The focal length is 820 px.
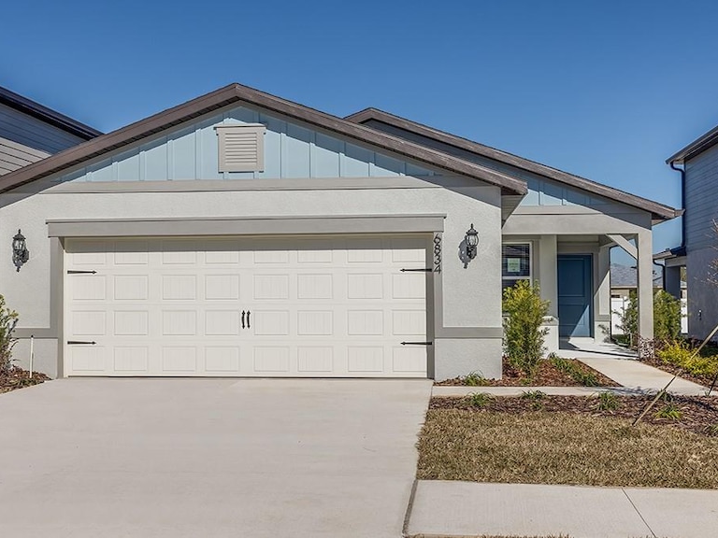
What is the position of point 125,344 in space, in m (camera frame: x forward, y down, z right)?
(12.82, 1.18, -3.67)

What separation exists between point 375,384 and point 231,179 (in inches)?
151

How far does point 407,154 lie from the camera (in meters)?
12.3

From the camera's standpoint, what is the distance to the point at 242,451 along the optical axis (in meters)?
7.55

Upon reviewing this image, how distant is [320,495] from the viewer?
239 inches

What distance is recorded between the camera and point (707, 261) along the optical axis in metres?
22.8

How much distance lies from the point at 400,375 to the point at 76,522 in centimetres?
759

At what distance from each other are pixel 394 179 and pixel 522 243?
21.7 feet

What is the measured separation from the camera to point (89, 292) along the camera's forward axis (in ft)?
42.3

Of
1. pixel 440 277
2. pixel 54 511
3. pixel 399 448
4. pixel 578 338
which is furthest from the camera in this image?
pixel 578 338

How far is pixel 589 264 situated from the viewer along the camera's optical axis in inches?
859

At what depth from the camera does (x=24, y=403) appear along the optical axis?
1030 centimetres

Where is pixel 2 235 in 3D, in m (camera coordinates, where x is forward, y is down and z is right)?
(12.87, -0.53, -5.65)

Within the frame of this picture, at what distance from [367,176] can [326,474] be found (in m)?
6.54

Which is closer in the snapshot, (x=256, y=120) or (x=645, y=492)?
(x=645, y=492)

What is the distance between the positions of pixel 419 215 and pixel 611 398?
156 inches

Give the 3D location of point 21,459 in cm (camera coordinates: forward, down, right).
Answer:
(722, 169, -299)

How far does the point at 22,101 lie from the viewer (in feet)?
60.0

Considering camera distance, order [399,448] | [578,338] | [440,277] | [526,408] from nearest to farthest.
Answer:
[399,448]
[526,408]
[440,277]
[578,338]

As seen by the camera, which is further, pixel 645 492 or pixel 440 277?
pixel 440 277

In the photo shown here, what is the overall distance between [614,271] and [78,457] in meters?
40.6

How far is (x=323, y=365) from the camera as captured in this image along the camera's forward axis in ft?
41.4

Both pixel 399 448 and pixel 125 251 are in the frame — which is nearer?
pixel 399 448
